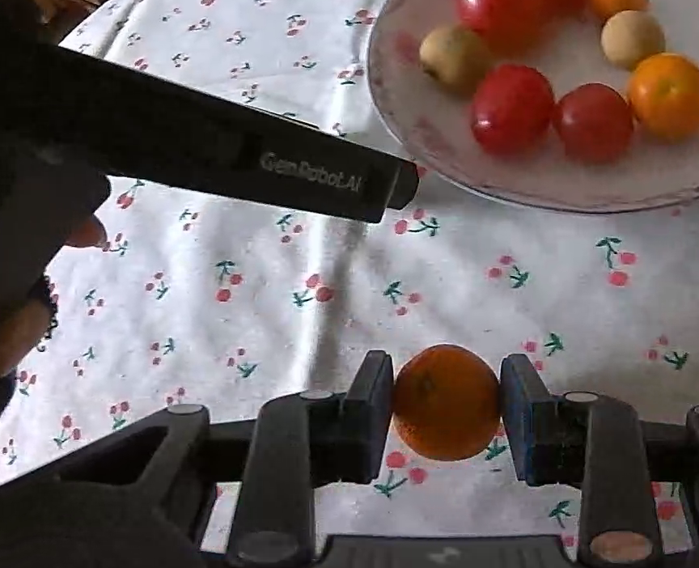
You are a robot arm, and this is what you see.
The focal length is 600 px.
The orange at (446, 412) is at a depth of 13 cm.
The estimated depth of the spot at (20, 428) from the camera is 25 cm.
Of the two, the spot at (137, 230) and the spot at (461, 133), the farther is the spot at (137, 230).
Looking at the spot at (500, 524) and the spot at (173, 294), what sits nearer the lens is the spot at (500, 524).
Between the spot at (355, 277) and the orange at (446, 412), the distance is 10 cm.
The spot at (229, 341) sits 23 cm from the camera.
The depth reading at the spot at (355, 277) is 22 cm.
